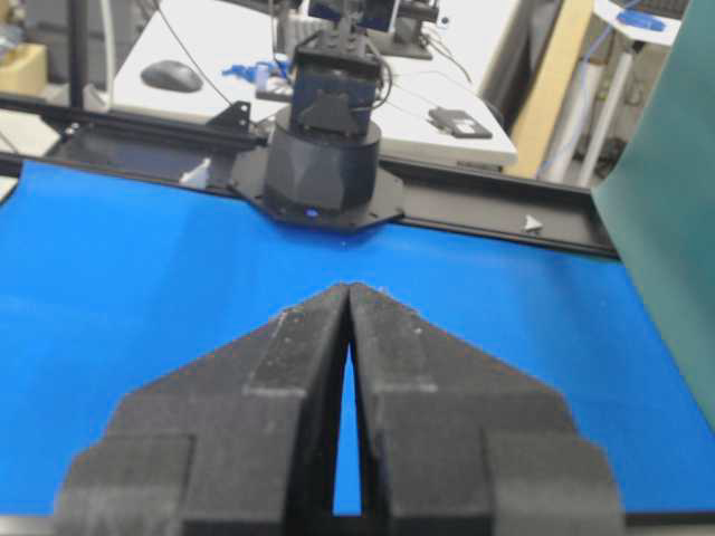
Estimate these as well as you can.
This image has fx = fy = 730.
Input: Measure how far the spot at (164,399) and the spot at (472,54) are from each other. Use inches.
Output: Approximately 115.0 inches
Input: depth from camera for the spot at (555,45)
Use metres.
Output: Approximately 2.770 metres
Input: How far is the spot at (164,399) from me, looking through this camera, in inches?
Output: Approximately 3.5 inches
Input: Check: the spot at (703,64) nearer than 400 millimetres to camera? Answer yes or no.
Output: No
